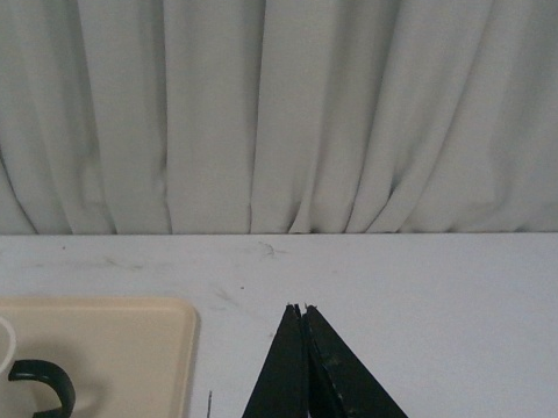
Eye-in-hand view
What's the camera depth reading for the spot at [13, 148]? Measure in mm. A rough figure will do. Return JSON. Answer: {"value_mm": 496}
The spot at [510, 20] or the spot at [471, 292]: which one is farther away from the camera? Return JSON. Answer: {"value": "spot at [471, 292]"}
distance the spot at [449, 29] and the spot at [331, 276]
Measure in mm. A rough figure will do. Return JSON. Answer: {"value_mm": 281}
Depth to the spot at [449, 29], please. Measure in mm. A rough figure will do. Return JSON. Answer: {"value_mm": 444}
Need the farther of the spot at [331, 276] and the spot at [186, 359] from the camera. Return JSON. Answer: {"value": "spot at [331, 276]"}
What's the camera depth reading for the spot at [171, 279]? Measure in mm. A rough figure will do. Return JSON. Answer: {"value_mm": 520}
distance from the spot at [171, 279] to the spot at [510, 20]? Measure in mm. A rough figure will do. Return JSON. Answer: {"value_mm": 435}
